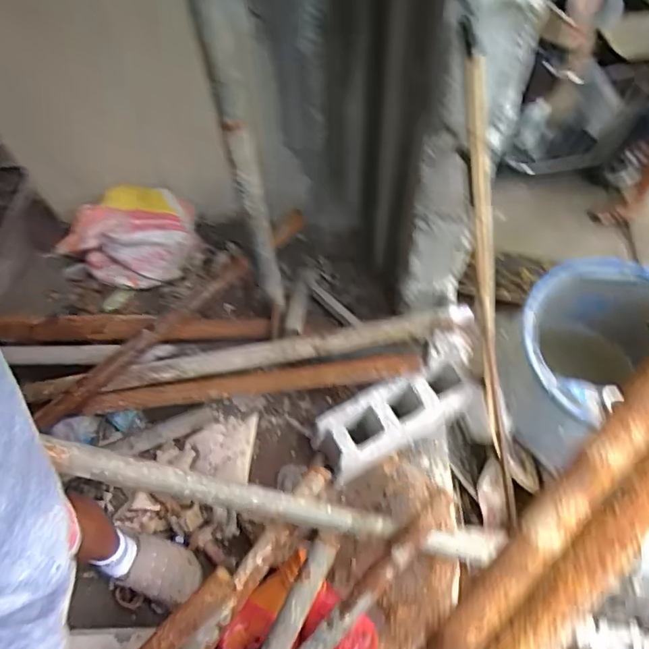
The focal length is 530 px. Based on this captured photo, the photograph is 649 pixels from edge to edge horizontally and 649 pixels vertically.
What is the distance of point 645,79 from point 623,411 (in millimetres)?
2387

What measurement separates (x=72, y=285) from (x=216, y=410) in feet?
1.96

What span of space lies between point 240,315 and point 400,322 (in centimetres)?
44.4

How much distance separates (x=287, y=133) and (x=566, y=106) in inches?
69.96

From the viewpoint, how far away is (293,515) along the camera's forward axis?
0.98m

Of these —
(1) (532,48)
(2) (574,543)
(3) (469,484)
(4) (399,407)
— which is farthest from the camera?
(3) (469,484)

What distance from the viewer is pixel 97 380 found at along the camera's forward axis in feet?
3.90

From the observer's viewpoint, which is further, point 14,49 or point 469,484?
point 469,484

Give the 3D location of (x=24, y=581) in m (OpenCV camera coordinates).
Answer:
(-0.174, 0.149, 0.308)

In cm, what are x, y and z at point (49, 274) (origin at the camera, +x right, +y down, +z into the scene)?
(-80.1, -14.5, 155.0)

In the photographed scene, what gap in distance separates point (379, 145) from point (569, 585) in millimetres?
1123

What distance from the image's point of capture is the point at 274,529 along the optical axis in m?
1.03

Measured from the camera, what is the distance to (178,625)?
2.770 ft

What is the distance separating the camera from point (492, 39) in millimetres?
754

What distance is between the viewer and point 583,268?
170.1 centimetres

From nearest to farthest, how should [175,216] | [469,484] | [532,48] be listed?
[532,48]
[175,216]
[469,484]

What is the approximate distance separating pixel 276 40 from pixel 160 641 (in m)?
1.12

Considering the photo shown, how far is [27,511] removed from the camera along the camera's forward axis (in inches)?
12.35

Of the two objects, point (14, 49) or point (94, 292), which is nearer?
point (14, 49)

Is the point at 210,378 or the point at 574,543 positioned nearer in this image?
the point at 574,543

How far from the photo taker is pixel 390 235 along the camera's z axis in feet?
4.84

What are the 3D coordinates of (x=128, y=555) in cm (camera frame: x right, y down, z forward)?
(-40.3, 47.5, 109.4)

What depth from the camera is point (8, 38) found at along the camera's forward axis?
127.4 cm
